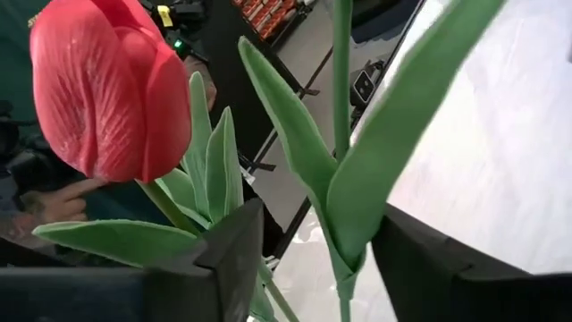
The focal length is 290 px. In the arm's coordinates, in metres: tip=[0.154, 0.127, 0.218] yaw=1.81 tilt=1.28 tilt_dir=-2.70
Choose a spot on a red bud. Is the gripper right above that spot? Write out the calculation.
Red bud: at (106, 89)
Where the gripper would land: (317, 212)
Error right in the image ≈ -0.007 m
Error up in the image ≈ -0.016 m (measured in the arm's xy plane; from this camera angle, the point appears above the landing spot)
Image right, in the arm's axes = (cos(yaw), sin(yaw)) = (cos(1.81), sin(1.81)) = (-0.237, 0.972)
Image up, in the arm's axes = (-sin(yaw), cos(yaw)) = (-0.972, -0.237)
Move = error right × image right + error up × image up = -0.007 × (-0.237, 0.972) + (-0.016) × (-0.972, -0.237) = (0.017, -0.003) m
Goal = tip + move = (0.154, 0.127) + (0.017, -0.003) = (0.171, 0.124) m
Distance to move = √(0.017² + (-0.003)²) = 0.017 m
Lined up (within 0.02 m)? 0.017 < 0.02, so yes
